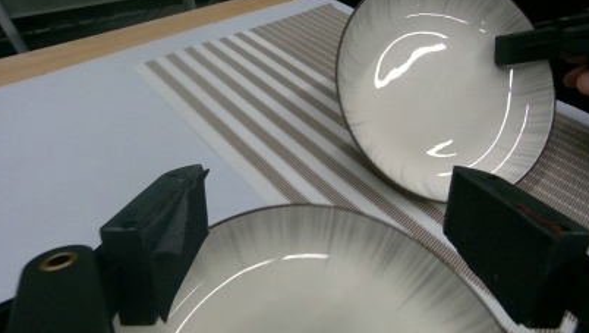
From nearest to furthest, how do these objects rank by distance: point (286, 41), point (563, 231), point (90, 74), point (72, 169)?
point (563, 231)
point (72, 169)
point (90, 74)
point (286, 41)

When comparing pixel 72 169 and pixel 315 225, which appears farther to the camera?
pixel 72 169

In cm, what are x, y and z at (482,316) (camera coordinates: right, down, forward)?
(8.8, 7.0, 14.7)

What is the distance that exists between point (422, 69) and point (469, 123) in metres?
0.060

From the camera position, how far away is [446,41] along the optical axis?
0.267 metres

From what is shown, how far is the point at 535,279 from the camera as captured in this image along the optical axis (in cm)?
6.7

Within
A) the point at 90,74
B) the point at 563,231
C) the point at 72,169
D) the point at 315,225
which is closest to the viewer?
the point at 563,231

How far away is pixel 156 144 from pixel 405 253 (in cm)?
20.6

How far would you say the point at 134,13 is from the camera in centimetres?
153.9

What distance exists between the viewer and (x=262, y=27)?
0.407 metres

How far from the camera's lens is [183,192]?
0.086 m

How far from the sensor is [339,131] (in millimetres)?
284

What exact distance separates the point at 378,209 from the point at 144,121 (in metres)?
0.211

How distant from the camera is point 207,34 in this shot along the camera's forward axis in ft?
1.264

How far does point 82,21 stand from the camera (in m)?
1.437

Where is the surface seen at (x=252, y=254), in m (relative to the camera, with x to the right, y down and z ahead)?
(-0.023, 0.049, 0.177)

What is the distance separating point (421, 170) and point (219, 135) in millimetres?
167

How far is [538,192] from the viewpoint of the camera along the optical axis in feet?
0.828

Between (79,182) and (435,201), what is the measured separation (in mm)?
263

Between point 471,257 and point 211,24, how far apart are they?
0.407 meters

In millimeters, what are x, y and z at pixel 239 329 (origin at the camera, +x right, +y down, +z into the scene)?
(-28, 84, 162)

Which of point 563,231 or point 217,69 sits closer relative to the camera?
point 563,231

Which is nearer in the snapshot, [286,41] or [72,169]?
[72,169]
